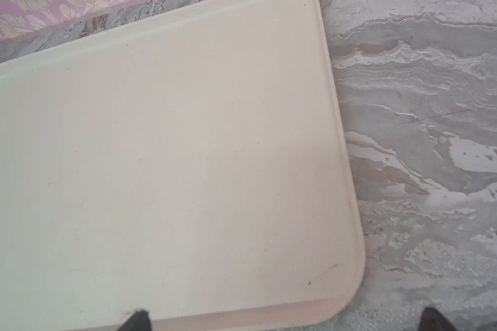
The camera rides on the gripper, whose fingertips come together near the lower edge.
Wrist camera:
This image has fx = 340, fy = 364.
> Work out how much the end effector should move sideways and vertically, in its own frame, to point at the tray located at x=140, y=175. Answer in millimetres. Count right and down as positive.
[-107, 57]
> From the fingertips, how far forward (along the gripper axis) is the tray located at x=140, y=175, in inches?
6.4
